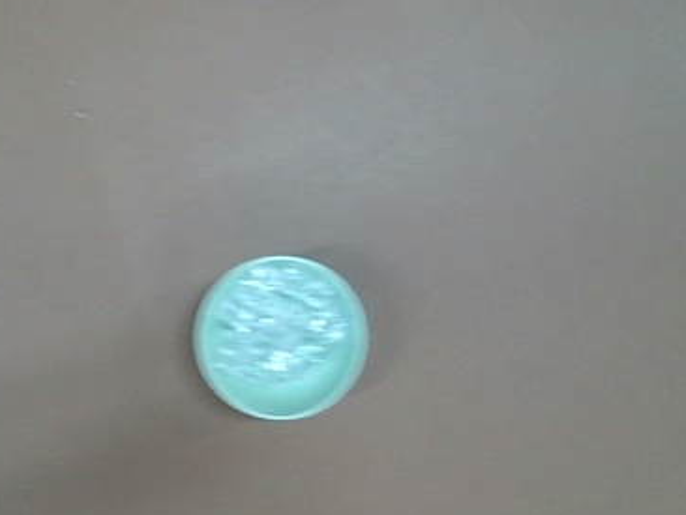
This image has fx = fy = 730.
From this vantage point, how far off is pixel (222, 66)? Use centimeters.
Close to 62.5 centimeters.
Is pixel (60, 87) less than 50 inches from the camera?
Yes.
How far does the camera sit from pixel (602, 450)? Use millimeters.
It's 683 millimeters away.
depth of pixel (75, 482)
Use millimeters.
Pixel (75, 482) sits about 616 millimeters away.
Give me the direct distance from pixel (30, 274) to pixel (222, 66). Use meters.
Roughly 0.246 meters.
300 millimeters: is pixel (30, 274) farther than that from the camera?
Yes.
